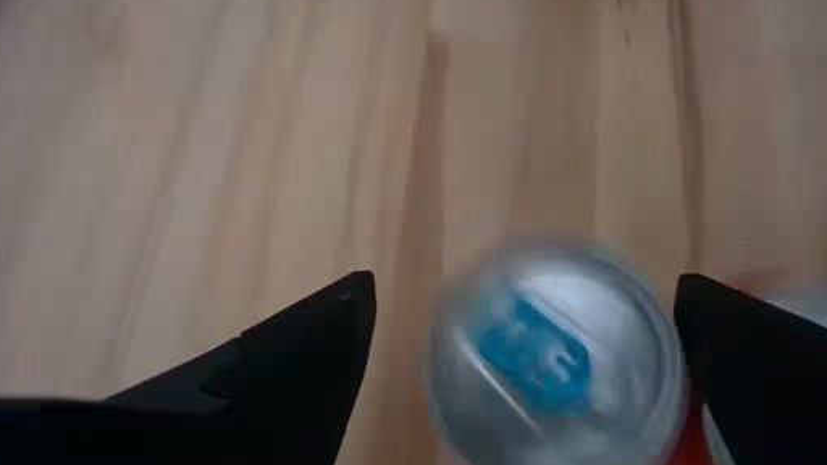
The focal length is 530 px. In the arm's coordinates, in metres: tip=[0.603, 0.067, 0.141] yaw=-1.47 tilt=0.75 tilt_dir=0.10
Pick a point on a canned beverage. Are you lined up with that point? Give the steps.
Canned beverage: pixel (556, 365)
Going straight down, the gripper lands at: (531, 298)
Gap right in the picture ≈ 0.004 m
Gap up in the picture ≈ -0.013 m
Picture right, in the arm's axes = (cos(yaw), sin(yaw)) = (cos(-1.47), sin(-1.47)) = (0.101, -0.995)
Picture up, in the arm's axes = (-sin(yaw), cos(yaw)) = (0.995, 0.101)
Move = gap right × picture right + gap up × picture up = 0.004 × (0.101, -0.995) + (-0.013) × (0.995, 0.101) = (-0.013, -0.005) m
Target = tip + move = (0.603, 0.067) + (-0.013, -0.005) = (0.590, 0.062) m
Distance to move = √((-0.013)² + (-0.005)²) = 0.014 m
Lined up (within 0.02 m)? 0.014 < 0.02, so yes
